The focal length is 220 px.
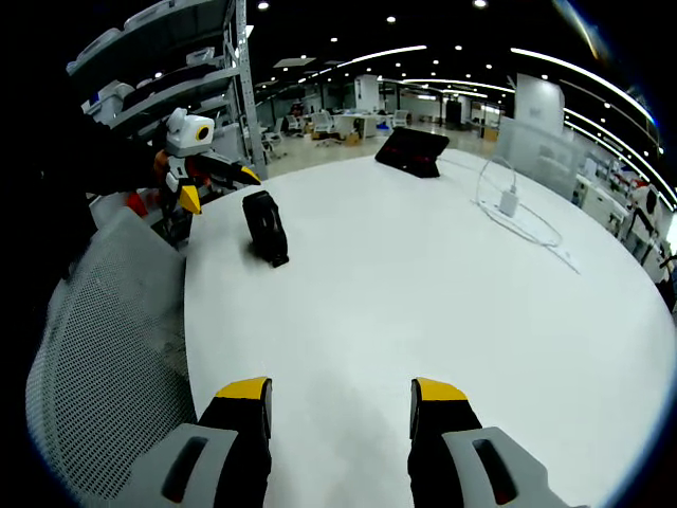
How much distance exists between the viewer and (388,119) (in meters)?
4.076

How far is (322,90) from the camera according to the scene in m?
4.481

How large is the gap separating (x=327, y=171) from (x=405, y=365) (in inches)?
20.61

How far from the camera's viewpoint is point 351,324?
0.213 meters

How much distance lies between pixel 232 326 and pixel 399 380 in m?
0.177

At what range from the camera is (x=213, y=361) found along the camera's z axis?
0.186 m

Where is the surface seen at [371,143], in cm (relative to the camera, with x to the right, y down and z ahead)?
(58.8, -237.5, 373.1)

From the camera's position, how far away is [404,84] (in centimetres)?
409.7

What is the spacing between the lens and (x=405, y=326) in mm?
205

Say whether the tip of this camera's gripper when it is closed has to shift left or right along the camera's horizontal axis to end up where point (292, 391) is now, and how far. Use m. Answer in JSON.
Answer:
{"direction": "left", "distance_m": 0.045}

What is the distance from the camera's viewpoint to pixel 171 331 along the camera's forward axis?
213 millimetres

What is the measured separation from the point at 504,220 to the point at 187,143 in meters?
0.561

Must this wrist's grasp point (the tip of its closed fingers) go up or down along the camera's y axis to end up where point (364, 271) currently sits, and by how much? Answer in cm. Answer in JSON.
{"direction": "up", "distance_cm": 5.9}

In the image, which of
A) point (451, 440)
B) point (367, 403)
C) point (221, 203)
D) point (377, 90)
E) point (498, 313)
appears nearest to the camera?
point (451, 440)

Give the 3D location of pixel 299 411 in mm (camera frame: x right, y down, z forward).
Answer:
(-33, 115, 153)

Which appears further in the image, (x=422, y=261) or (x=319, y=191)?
(x=319, y=191)

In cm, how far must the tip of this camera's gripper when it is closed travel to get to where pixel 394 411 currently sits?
6.7

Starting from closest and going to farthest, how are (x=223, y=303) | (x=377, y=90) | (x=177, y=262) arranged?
(x=223, y=303) → (x=177, y=262) → (x=377, y=90)

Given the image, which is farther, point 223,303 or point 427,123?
point 427,123

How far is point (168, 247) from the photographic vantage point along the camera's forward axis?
329 mm

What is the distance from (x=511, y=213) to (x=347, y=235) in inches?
13.30

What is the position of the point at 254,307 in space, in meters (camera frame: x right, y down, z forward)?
(-0.097, 0.043, 0.236)

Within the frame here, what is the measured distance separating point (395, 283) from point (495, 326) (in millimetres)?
125

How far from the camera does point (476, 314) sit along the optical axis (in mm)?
204

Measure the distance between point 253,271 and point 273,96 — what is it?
6314 millimetres

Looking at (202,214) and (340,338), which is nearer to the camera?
(340,338)

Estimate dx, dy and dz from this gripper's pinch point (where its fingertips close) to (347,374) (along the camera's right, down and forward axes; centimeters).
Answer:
(0.2, 2.7, 5.1)
